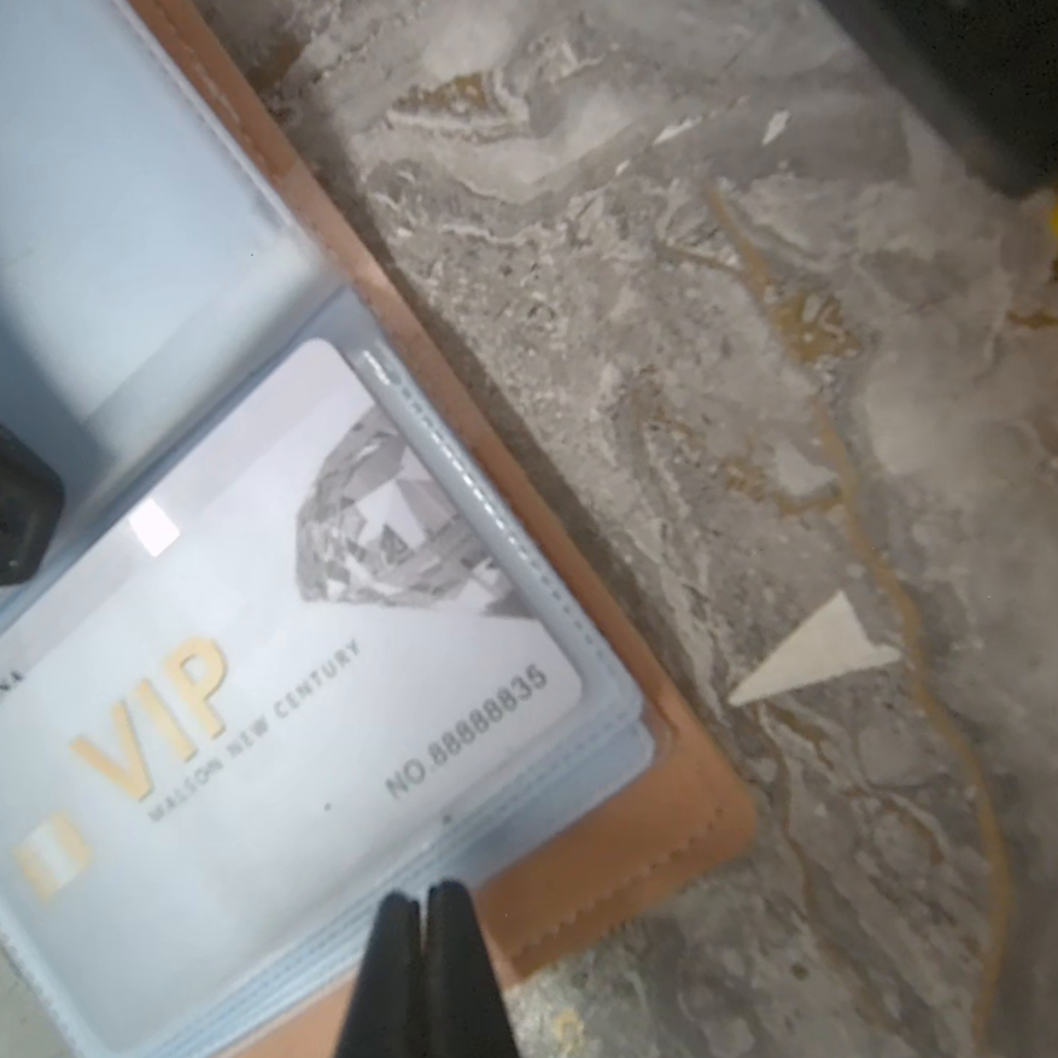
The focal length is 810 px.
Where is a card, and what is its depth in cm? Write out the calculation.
Location: (287, 673)
Edge pixels: (94, 547), (369, 881)
Size in pixels = sqrt((369 - 94)^2 + (881 - 547)^2) = 433 px
Real size: about 5.5 cm
Depth = focal length * real size / size in pixels = 810 * 5.5 / 433 = 10.3 cm
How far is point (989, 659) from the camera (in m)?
0.098
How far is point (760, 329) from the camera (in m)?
0.102
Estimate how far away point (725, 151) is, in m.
0.103
